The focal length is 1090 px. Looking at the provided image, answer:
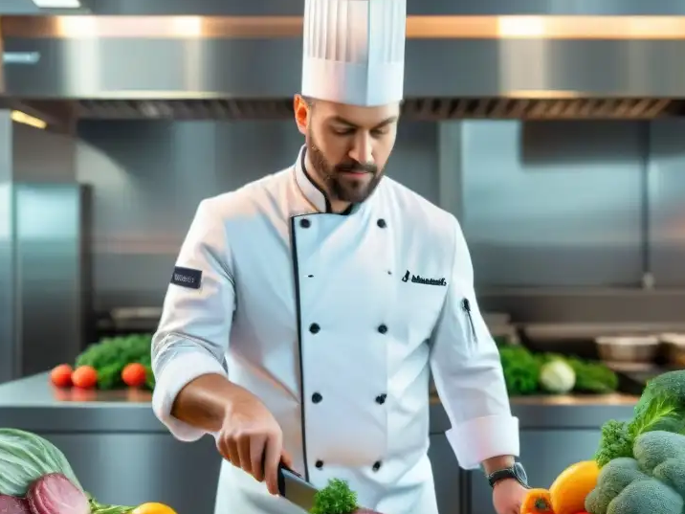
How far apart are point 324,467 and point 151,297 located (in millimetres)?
2833

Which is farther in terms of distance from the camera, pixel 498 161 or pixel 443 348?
pixel 498 161

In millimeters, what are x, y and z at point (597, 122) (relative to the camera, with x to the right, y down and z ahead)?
(1157, -611, 4955)

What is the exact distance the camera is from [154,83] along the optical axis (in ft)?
12.0

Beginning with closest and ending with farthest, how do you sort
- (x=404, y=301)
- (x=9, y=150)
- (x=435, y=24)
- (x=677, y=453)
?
1. (x=677, y=453)
2. (x=404, y=301)
3. (x=435, y=24)
4. (x=9, y=150)

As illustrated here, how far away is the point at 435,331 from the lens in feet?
7.64

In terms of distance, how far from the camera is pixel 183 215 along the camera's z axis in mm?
4939

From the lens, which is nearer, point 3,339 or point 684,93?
point 684,93

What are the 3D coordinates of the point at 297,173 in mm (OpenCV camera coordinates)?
(-97, -178, 2338)

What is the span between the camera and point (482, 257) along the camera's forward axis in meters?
4.94

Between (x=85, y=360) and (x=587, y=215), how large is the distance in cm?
239

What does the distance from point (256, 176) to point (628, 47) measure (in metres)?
1.88

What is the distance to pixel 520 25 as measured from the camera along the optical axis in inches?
143

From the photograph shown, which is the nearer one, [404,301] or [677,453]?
[677,453]

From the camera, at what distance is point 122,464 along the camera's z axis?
3354 millimetres

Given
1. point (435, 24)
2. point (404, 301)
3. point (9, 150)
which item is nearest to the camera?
point (404, 301)

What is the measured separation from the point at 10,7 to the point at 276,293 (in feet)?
5.67

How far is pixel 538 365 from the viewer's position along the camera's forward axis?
3.63m

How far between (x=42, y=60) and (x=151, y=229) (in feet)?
4.58

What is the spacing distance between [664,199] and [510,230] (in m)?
0.72

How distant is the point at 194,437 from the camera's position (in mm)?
1978

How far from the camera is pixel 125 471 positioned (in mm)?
3357

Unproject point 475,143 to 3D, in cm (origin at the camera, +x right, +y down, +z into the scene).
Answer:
(60, -51, 495)
